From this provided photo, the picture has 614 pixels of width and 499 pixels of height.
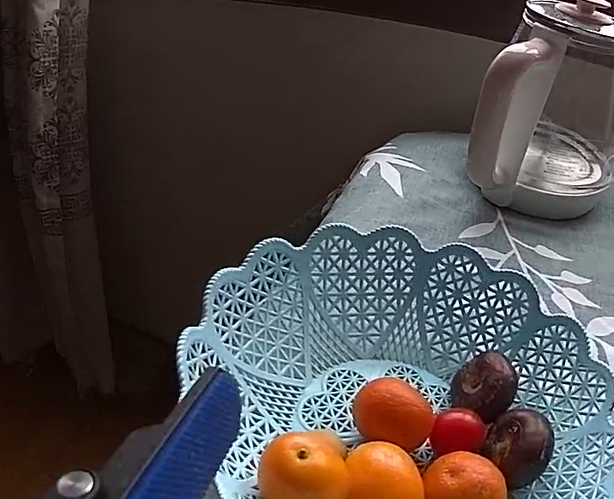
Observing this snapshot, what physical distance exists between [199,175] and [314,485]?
0.766 metres

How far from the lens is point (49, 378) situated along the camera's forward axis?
1.143m

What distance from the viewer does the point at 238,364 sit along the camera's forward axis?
25.6 centimetres

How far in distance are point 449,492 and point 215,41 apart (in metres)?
0.732

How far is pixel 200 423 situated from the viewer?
0.337 ft

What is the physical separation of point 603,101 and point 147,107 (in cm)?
73.0

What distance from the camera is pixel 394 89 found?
69.6cm

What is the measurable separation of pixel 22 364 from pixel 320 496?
1240mm

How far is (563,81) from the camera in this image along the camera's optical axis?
40.4 centimetres

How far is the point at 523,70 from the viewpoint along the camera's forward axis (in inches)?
14.34

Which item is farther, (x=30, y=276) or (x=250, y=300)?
(x=30, y=276)

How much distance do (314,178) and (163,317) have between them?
1.756ft

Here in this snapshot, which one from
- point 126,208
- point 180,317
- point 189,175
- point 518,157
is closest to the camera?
point 518,157

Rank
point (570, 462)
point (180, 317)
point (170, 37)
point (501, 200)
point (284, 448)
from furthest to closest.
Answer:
point (180, 317)
point (170, 37)
point (501, 200)
point (570, 462)
point (284, 448)

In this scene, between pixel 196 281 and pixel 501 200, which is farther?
pixel 196 281

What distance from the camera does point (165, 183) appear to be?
93.9 centimetres

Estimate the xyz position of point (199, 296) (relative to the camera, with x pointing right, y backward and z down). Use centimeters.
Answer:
(-22.0, -105.0, 9.3)

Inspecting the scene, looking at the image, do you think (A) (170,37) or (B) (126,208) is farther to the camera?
(B) (126,208)

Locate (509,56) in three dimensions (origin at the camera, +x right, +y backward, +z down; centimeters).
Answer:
(15.1, -36.6, -15.1)

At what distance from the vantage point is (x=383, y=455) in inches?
8.35

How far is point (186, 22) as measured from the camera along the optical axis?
0.771 meters

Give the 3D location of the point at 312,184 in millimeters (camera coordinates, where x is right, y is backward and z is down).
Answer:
(8, -821, -100)

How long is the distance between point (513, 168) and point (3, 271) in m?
1.033
